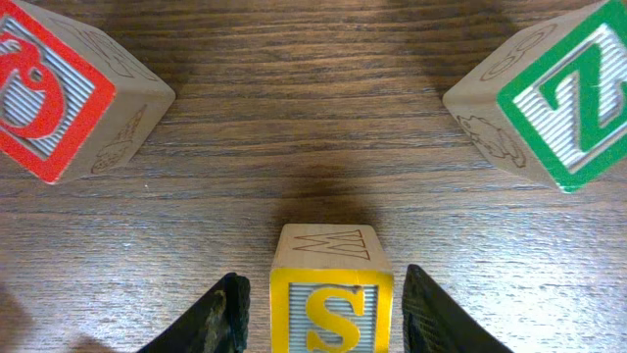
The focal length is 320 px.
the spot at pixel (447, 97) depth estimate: 95 mm
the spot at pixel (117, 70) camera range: 77 mm
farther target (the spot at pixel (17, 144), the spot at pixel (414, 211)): the spot at pixel (414, 211)
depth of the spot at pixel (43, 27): 68 mm
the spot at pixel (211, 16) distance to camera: 95 mm
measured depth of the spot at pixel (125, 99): 75 mm
